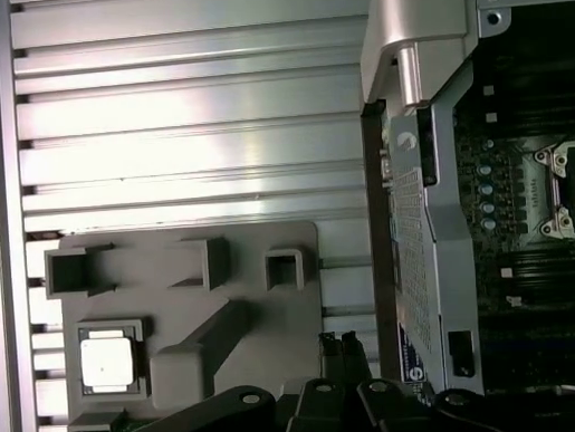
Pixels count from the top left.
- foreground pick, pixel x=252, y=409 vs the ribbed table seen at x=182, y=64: pixel x=252, y=409
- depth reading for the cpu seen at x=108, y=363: 36.4 cm
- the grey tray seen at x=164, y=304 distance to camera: 37.2 cm
